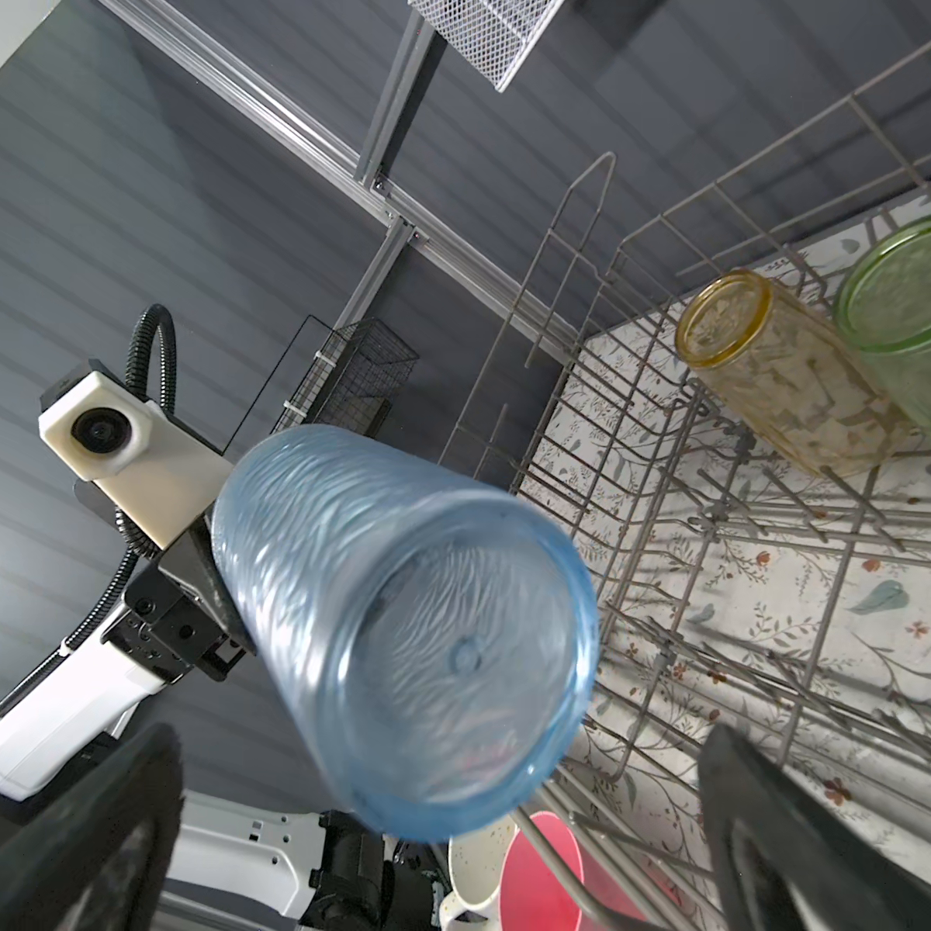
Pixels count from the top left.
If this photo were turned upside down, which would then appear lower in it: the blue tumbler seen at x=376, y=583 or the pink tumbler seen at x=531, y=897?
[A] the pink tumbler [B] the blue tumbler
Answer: [B]
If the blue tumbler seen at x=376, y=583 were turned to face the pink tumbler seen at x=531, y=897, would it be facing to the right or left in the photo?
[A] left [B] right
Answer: [B]
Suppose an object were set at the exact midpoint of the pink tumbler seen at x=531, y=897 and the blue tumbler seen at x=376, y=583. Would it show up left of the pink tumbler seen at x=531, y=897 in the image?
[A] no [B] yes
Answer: [B]
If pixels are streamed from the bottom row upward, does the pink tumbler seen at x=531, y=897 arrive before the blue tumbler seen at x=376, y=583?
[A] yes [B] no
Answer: [A]
